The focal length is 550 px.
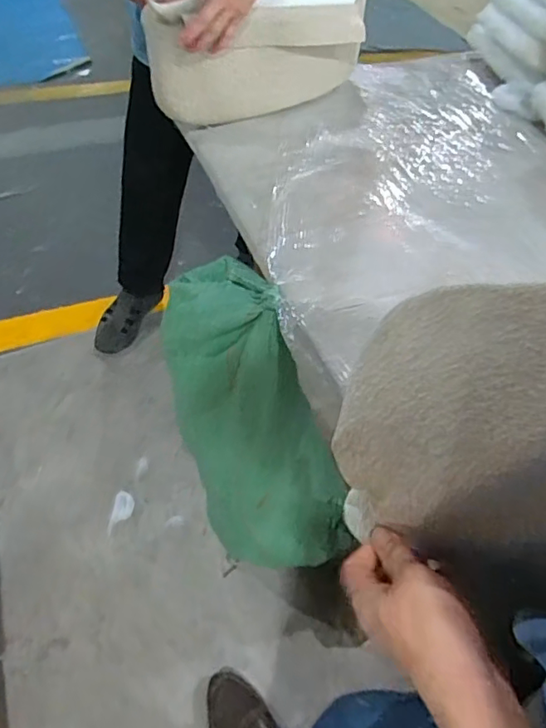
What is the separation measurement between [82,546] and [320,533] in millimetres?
549

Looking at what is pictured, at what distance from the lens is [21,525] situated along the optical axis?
1.288 meters

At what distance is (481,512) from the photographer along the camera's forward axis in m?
0.401

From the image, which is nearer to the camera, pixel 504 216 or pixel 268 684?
pixel 504 216

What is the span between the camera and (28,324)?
5.055 feet

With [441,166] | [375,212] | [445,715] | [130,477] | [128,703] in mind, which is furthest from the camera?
[130,477]

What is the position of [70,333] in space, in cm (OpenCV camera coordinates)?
(-57.0, -9.6, 154.3)

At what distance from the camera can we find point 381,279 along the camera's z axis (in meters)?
0.741

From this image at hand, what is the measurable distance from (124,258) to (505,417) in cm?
128.1

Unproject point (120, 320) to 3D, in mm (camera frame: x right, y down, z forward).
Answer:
(-434, -132, 1558)

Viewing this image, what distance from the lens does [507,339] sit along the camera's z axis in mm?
368

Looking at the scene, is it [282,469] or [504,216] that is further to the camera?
[282,469]

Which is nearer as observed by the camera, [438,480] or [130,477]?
[438,480]

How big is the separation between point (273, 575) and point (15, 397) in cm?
80.2

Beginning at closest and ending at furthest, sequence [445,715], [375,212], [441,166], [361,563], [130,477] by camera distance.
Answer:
[445,715], [361,563], [375,212], [441,166], [130,477]

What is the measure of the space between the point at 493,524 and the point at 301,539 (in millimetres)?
716

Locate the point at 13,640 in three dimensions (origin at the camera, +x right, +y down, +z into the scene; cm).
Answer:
(-51.0, 52.9, 117.5)

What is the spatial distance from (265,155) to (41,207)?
4.182 ft

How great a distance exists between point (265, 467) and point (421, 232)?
1.572 feet

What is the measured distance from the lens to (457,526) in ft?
1.353

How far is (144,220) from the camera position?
139.7 cm

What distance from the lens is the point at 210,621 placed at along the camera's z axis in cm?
121.9

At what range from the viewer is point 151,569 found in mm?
1258
